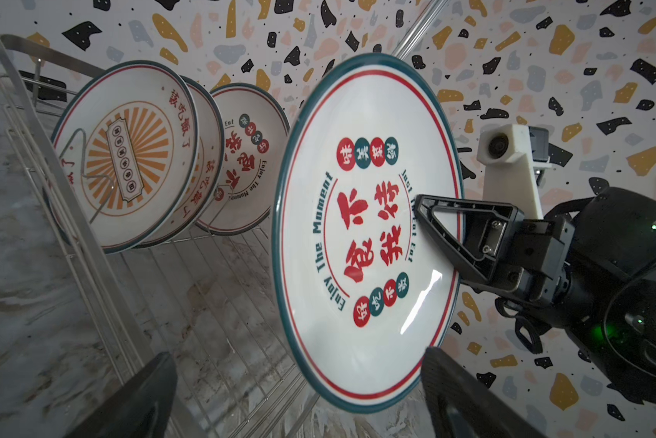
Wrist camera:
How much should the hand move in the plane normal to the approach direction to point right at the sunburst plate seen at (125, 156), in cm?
Go 16.7 cm left and 2.6 cm up.

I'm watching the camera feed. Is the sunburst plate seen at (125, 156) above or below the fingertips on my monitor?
The sunburst plate seen at (125, 156) appears above the fingertips in the photo.

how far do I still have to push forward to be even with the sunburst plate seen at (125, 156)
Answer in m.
Approx. 0.193 m.

